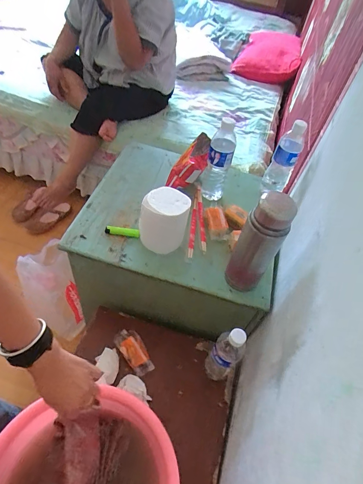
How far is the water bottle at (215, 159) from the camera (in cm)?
79.9
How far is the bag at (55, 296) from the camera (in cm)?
113.3
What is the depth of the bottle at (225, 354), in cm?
69.4
